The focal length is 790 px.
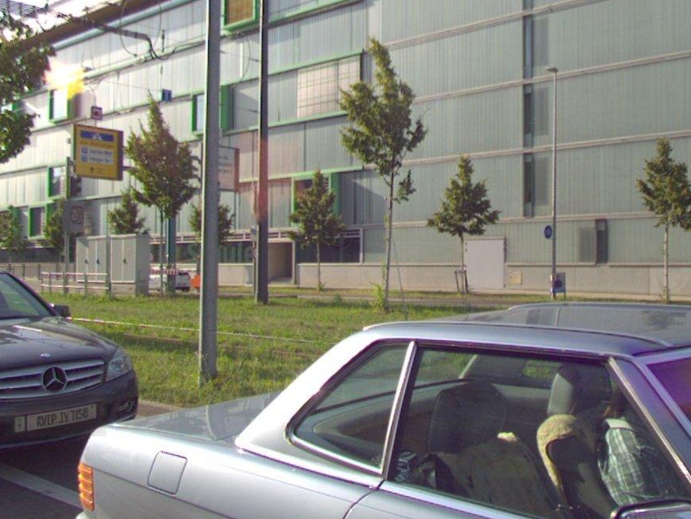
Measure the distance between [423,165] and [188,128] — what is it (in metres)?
22.2

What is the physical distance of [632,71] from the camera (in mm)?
37772

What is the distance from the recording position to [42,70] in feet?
42.6

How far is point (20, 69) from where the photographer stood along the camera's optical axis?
13124mm

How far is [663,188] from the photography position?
30519 millimetres

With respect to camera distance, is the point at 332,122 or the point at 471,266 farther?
the point at 332,122

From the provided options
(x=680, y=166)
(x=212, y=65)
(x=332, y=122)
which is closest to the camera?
(x=212, y=65)

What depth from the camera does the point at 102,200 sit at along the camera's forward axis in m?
69.5

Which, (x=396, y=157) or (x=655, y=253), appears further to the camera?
(x=655, y=253)

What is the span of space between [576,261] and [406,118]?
2248 cm

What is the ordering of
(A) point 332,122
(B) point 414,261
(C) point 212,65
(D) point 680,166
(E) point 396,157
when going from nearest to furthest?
(C) point 212,65 < (E) point 396,157 < (D) point 680,166 < (B) point 414,261 < (A) point 332,122

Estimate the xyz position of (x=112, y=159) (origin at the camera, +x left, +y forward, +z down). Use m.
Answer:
(10.88, 36.75, -4.52)

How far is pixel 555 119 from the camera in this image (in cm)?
4059

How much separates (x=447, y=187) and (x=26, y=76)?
33962mm

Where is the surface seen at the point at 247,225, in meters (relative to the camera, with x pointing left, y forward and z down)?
(7.03, 56.69, -2.35)

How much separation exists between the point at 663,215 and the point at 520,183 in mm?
10812

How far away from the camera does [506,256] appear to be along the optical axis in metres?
42.3

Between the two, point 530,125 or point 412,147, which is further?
point 530,125

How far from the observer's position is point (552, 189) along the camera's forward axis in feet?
115

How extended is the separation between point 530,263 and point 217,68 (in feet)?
116

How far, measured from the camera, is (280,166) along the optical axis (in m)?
54.2

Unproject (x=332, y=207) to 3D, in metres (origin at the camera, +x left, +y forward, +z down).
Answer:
(0.73, 44.88, -2.88)

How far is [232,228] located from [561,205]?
861 inches
